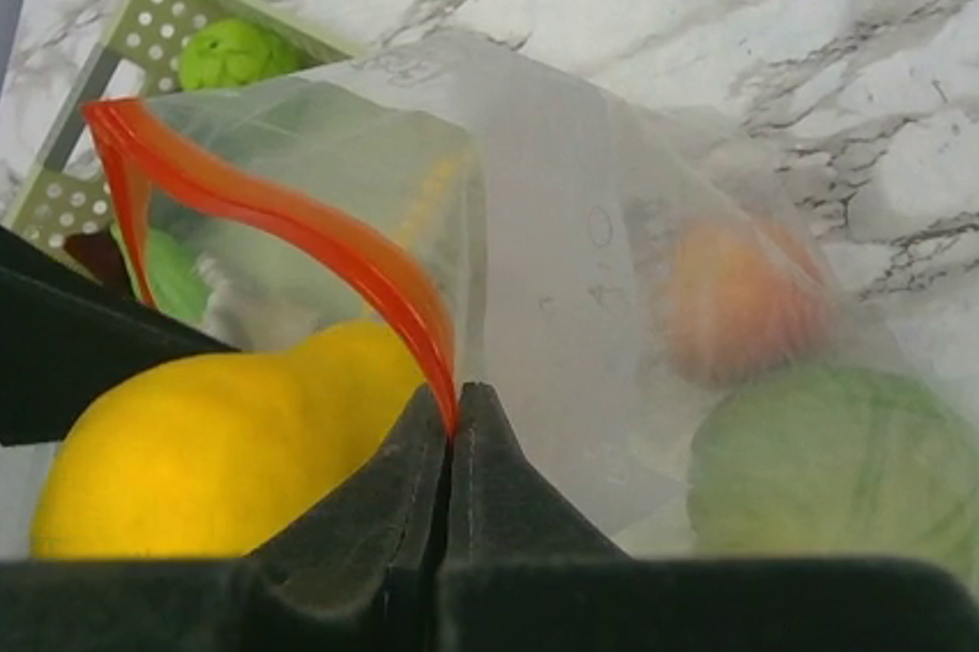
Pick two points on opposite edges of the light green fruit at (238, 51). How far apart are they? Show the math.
Physical size ≈ 6.3 cm
Endpoints: (181, 58), (293, 46)
Apparent size = √((293 - 181)² + (58 - 46)²) = 113 px
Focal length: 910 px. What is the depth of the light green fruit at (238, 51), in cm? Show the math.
Depth = focal length · physical size / apparent size = 910 · 6.3 / 113 = 50.7 cm
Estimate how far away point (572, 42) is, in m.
0.457
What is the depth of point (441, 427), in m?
0.124
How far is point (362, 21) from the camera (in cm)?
53.9
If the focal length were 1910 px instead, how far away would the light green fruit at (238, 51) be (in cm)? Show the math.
Depth = focal length · physical size / apparent size = 1910 · 6.3 / 113 = 106.5 cm
